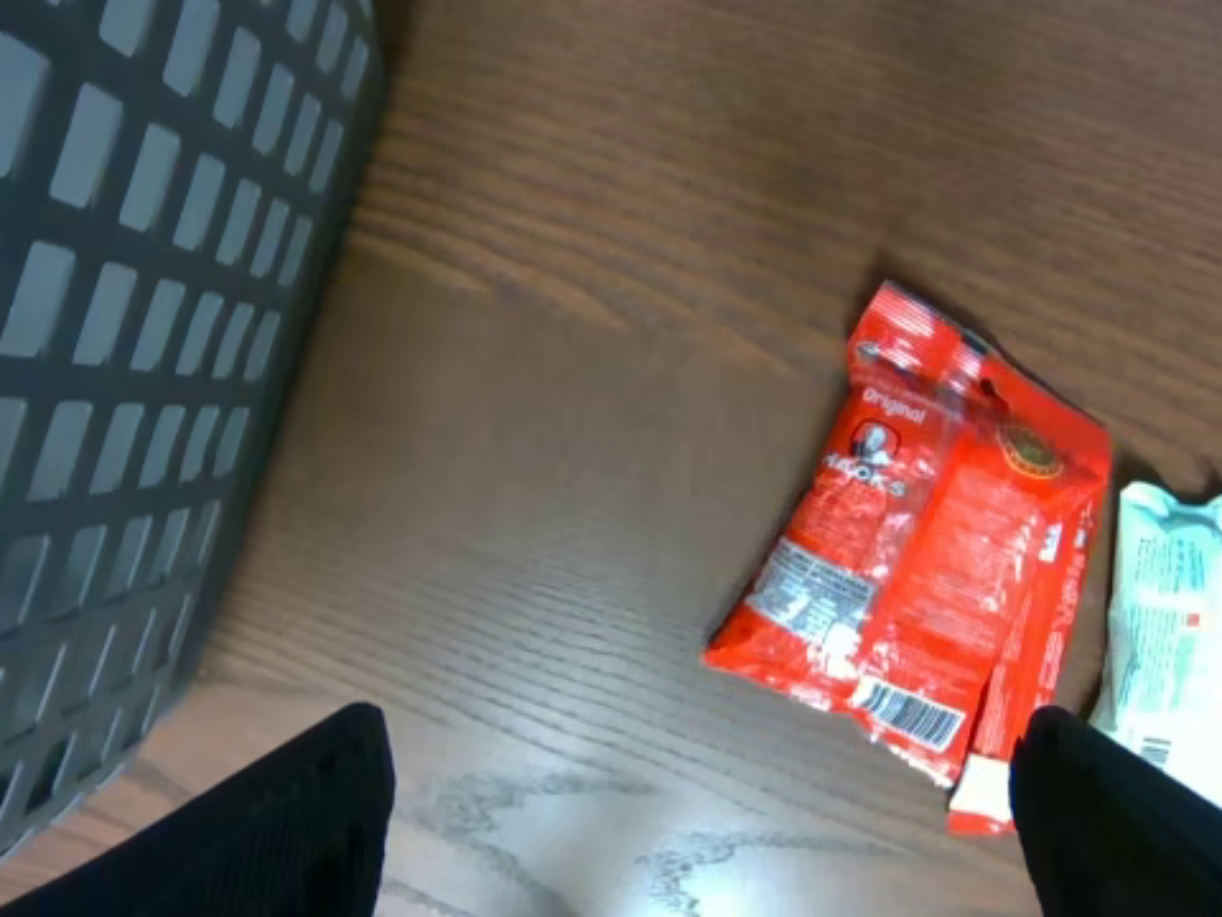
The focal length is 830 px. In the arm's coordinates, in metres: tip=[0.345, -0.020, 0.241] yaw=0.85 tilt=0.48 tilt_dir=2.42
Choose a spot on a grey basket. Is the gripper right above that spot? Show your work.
Grey basket: pixel (120, 138)
Spot straight below the gripper: (693, 552)
Gap right in the image: about -0.133 m
Gap up in the image: about 0.108 m
Image right, in the arm's axes = (cos(yaw), sin(yaw)) = (cos(0.85), sin(0.85)) = (0.660, 0.751)
Image up, in the arm's axes = (-sin(yaw), cos(yaw)) = (-0.751, 0.660)
Move = gap right * image right + gap up * image up = -0.133 * (0.660, 0.751) + 0.108 * (-0.751, 0.660) = (-0.169, -0.029) m
New position = tip + move = (0.345, -0.020) + (-0.169, -0.029) = (0.176, -0.049) m
Length of the move = sqrt((-0.169)^2 + (-0.029)^2) = 0.171 m
Lined up (within 0.02 m)? 0.171 >= 0.02, so no
